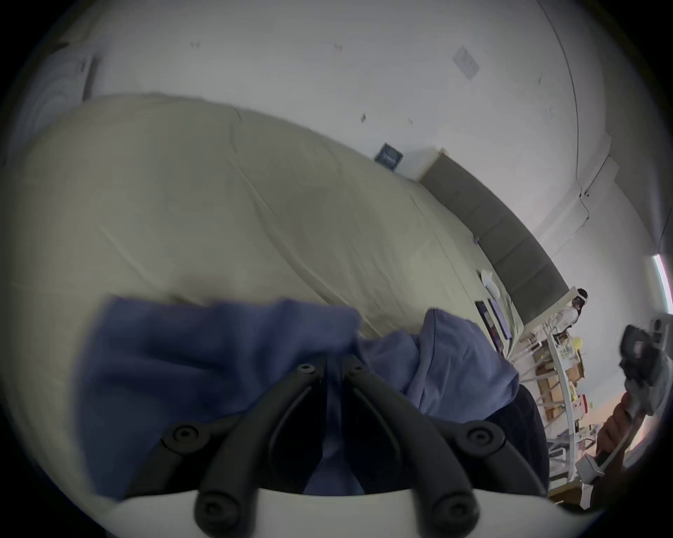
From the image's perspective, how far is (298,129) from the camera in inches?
25.94

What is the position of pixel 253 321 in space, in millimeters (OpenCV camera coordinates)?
(-56, 34, 123)

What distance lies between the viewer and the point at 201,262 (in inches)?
5.69

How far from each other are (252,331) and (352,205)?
0.317 m

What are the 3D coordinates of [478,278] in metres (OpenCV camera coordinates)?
(0.518, 0.031, 0.613)

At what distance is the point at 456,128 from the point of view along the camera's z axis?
1.003 metres

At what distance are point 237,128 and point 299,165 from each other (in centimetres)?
21.3

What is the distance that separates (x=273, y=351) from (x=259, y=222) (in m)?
0.148

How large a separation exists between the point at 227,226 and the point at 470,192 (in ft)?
3.943

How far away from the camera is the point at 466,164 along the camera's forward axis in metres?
1.278

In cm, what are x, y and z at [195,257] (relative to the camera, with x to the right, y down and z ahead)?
(-12.1, -1.0, 14.3)

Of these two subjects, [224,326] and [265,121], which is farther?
[265,121]

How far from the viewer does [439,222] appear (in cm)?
73.3

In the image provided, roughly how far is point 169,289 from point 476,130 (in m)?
1.830

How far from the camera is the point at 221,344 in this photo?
0.354ft

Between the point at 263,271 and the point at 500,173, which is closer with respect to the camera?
the point at 263,271

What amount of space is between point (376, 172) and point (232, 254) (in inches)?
29.39

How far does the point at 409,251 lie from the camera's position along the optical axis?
1.265 ft

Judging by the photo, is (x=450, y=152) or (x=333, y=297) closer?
(x=333, y=297)

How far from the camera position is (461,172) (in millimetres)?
958

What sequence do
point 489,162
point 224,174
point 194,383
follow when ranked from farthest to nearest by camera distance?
1. point 489,162
2. point 224,174
3. point 194,383

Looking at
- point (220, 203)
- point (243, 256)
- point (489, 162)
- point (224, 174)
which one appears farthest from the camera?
point (489, 162)

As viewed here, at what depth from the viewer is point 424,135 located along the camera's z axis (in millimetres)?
1035
